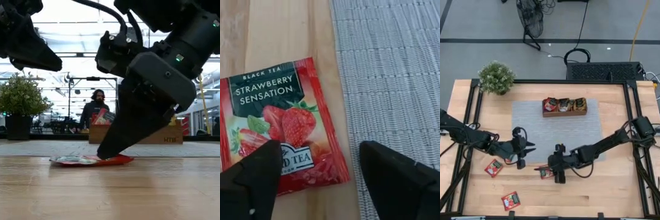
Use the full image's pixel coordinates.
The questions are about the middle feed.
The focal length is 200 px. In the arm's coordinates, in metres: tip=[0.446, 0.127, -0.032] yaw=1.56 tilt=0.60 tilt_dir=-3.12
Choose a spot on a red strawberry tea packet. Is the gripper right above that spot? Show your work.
Red strawberry tea packet: pixel (279, 124)
Where the gripper would land: (321, 143)
Gap right in the image ≈ -0.023 m
Gap up in the image ≈ 0.010 m
Image right, in the arm's axes = (cos(yaw), sin(yaw)) = (cos(1.56), sin(1.56)) = (0.011, 1.000)
Image up, in the arm's axes = (-sin(yaw), cos(yaw)) = (-1.000, 0.011)
Move = gap right × image right + gap up × image up = -0.023 × (0.011, 1.000) + 0.010 × (-1.000, 0.011) = (-0.010, -0.023) m
Target = tip + move = (0.446, 0.127) + (-0.010, -0.023) = (0.436, 0.104) m
Length of the move = √((-0.010)² + (-0.023)²) = 0.025 m
Lined up (within 0.02 m)? 0.025 ≥ 0.02, so no
